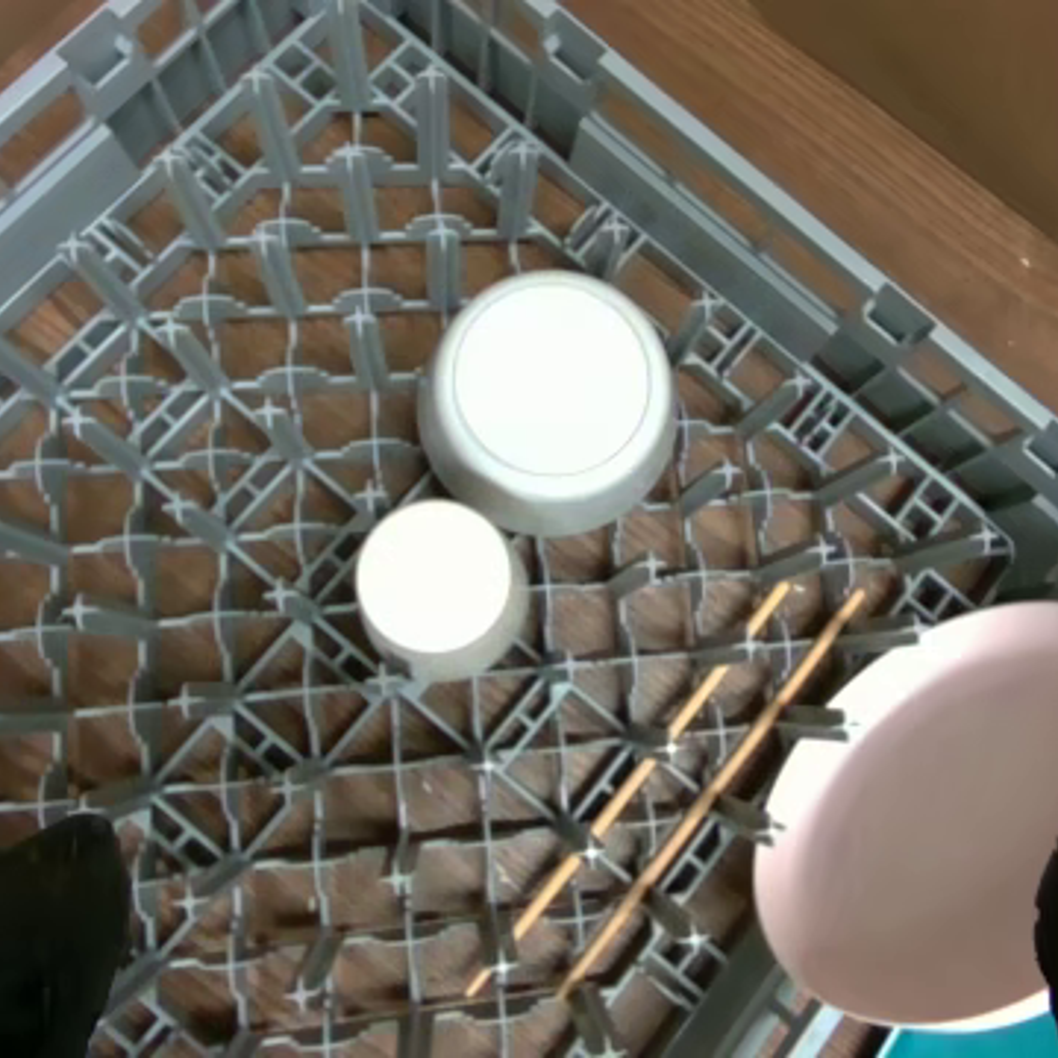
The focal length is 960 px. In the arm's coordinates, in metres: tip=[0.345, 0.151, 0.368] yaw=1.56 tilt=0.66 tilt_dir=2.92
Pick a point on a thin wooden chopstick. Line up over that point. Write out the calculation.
Thin wooden chopstick: pixel (771, 603)
Spot straight below the gripper: (456, 746)
Error right in the image ≈ 0.151 m
Error up in the image ≈ 0.071 m
Image right, in the arm's axes = (cos(yaw), sin(yaw)) = (cos(1.56), sin(1.56)) = (0.011, 1.000)
Image up, in the arm's axes = (-sin(yaw), cos(yaw)) = (-1.000, 0.011)
Move = error right × image right + error up × image up = 0.151 × (0.011, 1.000) + 0.071 × (-1.000, 0.011) = (-0.069, 0.152) m
Target = tip + move = (0.345, 0.151) + (-0.069, 0.152) = (0.276, 0.303) m
Distance to move = √((-0.069)² + 0.152²) = 0.167 m
Lined up to begin with (within 0.02 m)? 0.167 ≥ 0.02, so no
